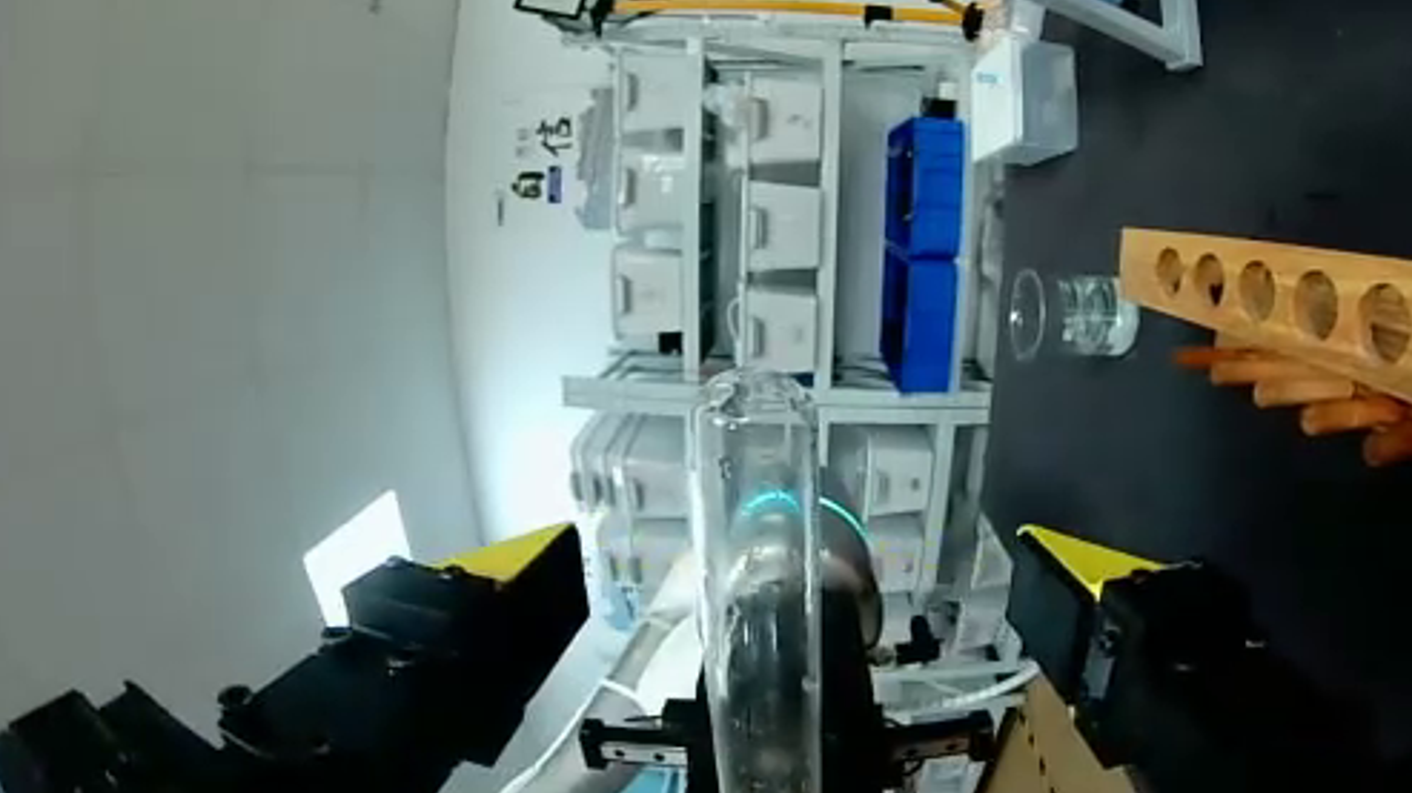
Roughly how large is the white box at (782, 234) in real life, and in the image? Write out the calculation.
Real span ≈ 24.3 cm
Opposite edges: (781, 268), (784, 185)
Span in pixels = √((784 - 781)² + (268 - 185)²) = 83 px
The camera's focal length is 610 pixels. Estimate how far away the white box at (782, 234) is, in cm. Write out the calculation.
Distance from the camera = focal length × real span / span in pixels = 610 × 24.3 / 83 = 178.6 cm
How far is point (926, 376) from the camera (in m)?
1.844
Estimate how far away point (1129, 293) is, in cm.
25.5
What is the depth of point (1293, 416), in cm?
21.9
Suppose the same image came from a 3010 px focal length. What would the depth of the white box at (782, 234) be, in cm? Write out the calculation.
Distance from the camera = focal length × real span / span in pixels = 3010 × 24.3 / 83 = 881.2 cm
